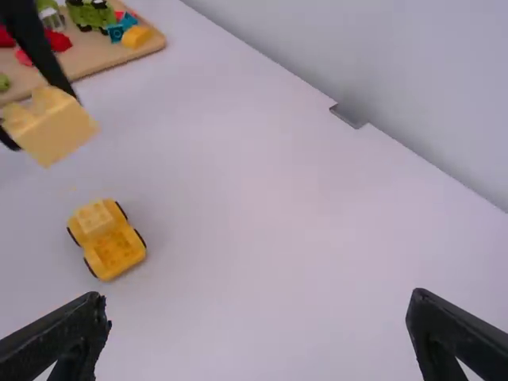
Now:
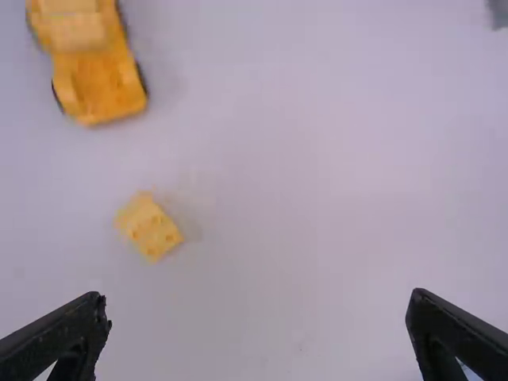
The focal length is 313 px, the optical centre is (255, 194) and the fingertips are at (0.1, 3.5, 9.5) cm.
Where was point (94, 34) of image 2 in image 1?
[107, 219]
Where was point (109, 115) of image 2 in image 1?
[121, 265]
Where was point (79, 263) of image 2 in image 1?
out of view
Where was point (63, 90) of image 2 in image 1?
[91, 259]
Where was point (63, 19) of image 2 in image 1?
[88, 218]
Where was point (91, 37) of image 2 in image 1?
[105, 222]
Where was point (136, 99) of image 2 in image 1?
[138, 251]
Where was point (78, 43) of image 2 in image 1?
[96, 227]
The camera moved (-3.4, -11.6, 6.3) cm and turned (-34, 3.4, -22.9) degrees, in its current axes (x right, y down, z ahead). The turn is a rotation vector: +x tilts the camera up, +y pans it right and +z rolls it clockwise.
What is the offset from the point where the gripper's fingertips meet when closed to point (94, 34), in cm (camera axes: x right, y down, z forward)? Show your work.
Match in image 1: (107, 219)
Lens distortion: small
Without the rotation = (107, 219) rotated by (34, -3.4, 22.9) degrees = (94, -67)
Disparity in y = -67 - 34 = -101 px
Pixels from centre = -67 - 194 = -261 px
Depth = (focal length * move down - pixels from centre * move ahead) / disparity = (313 * (-11.6) - (-261) * 6.3) / (-101) = (-3630.8 - (-1644.3)) / (-101) = -1986.5 / (-101) = 19.7 cm
Right of the camera = (x - centre x) * depth / focal length = (94 - 255) * 19.7 / 313 = -10.1 cm
Down from the camera = (y - centre y) * depth / focal length = (34 - 194) * 19.7 / 313 = -10.1 cm
From the fingertips = (right, down, depth) - fingertips = (-10.1, -10.1, 19.7) - (0.1, 3.5, 9.5) = (-10.2, -13.6, 10.2) cm
Would closing now pinch that exact spot? no
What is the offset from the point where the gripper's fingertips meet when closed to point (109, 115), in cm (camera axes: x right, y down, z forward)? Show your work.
Match in image 1: (121, 265)
Lens distortion: small
Without the rotation = (121, 265) rotated by (34, -3.4, 22.9) degrees = (105, 4)
Disparity in y = 4 - 115 = -111 px
Pixels from centre = 4 - 194 = -190 px
Depth = (focal length * move down - pixels from centre * move ahead) / disparity = (313 * (-11.6) - (-190) * 6.3) / (-111) = (-3630.8 - (-1197)) / (-111) = -2433.8 / (-111) = 21.9 cm
Right of the camera = (x - centre x) * depth / focal length = (109 - 255) * 21.9 / 313 = -10.2 cm
Down from the camera = (y - centre y) * depth / focal length = (115 - 194) * 21.9 / 313 = -5.5 cm
From the fingertips = (right, down, depth) - fingertips = (-10.2, -5.5, 21.9) - (0.1, 3.5, 9.5) = (-10.3, -9.0, 12.4) cm
Would closing now pinch that exact spot? no
